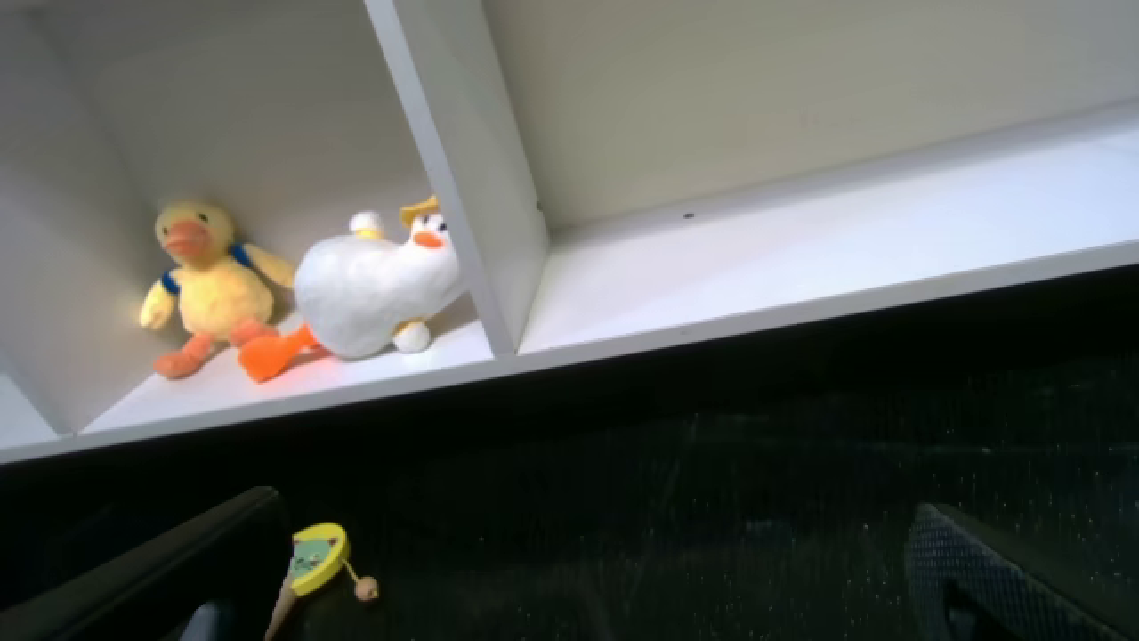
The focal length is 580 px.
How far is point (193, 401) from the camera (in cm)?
38.3
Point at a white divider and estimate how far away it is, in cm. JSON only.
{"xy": [433, 32], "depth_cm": 29.7}
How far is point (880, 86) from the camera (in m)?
0.44
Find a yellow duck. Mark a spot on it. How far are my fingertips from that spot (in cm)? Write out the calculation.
Where the fingertips would meet: at (568, 505), depth ~ 9.9 cm
Yellow duck: at (223, 296), depth ~ 43.3 cm
Ahead = object depth - fingertip depth = 43.3 - 9.9 = 33.4 cm
Right of the fingertips ~ -25.7 cm
Down from the fingertips ~ -5.3 cm
Total distance = sqrt(ahead**2 + right**2 + down**2) = sqrt(33.4**2 + (-25.7)**2 + (-5.3)**2) = 42.5 cm
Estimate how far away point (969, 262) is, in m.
0.28
